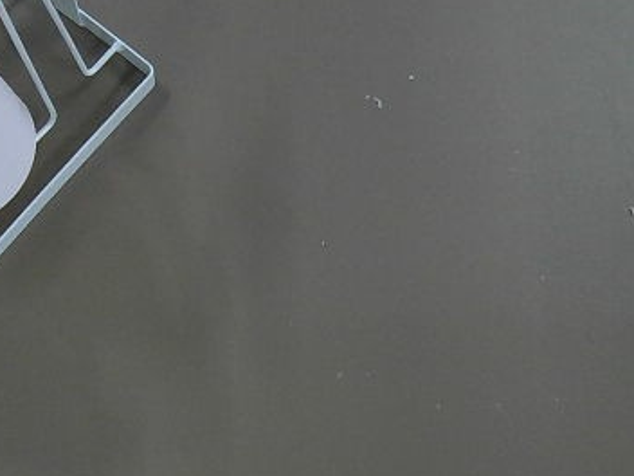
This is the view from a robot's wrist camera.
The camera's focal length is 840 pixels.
1. Work out how far point (x=357, y=435) is from the camera's viewpoint. I need it in cm. Digits only.
43.7
2. Is point (x=339, y=51) farther from the camera than point (x=348, y=433), or is it the other way around?
point (x=339, y=51)
3. For the log: distance between point (x=339, y=51) and point (x=388, y=123) (cm)? Digits only.
5.2
4. Compute the norm of the vector from point (x=348, y=433) to point (x=62, y=116). I need it in cm. Digits only.
23.5
5. Depth to point (x=217, y=193), please. I need it in cm. Digits only.
46.6
6. How far away from the viewer does point (x=388, y=123) sit (cm)? Digits only.
49.3
